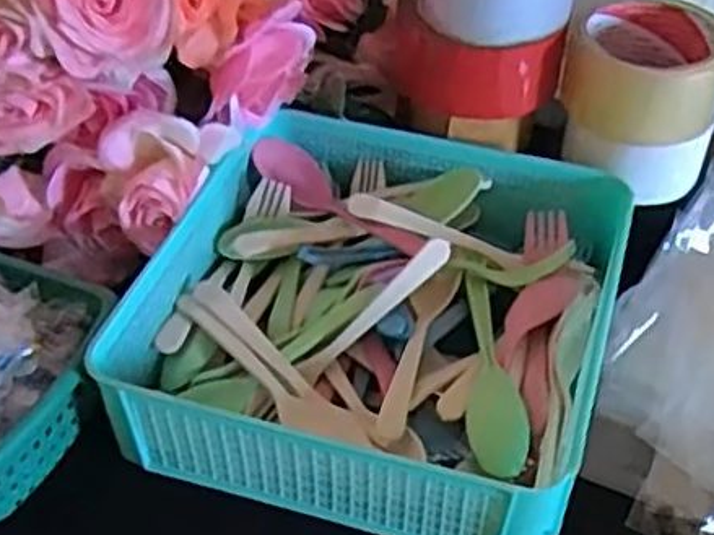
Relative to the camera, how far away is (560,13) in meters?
0.591

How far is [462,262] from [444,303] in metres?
0.032

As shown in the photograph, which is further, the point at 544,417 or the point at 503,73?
the point at 503,73

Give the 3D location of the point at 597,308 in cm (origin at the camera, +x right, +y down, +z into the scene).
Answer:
(13.8, 2.4, 56.0)

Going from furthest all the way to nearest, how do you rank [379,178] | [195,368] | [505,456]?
[379,178] > [195,368] > [505,456]

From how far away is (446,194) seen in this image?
2.005 feet

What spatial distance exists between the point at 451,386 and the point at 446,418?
2.1cm

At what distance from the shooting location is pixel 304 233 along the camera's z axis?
61.0 centimetres

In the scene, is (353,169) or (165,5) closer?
(165,5)

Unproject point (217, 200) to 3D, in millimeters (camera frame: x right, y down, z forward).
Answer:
(-85, -40, 608)

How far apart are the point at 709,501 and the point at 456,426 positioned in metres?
0.141

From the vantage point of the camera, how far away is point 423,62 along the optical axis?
609mm

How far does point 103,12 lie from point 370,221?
0.192 m

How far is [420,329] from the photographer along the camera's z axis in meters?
0.557

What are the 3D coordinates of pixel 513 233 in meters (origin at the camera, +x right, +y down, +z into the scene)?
(0.100, -0.021, 0.631)

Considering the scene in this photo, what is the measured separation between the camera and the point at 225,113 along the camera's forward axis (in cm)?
60.4

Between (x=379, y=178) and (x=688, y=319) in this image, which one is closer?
(x=688, y=319)

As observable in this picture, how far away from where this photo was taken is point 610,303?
1.850 ft

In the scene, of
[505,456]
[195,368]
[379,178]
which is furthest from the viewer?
[379,178]

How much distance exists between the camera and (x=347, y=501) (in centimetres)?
49.1

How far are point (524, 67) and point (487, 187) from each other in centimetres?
7.6

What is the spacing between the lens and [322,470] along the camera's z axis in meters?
0.480

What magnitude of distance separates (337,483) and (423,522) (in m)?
0.047
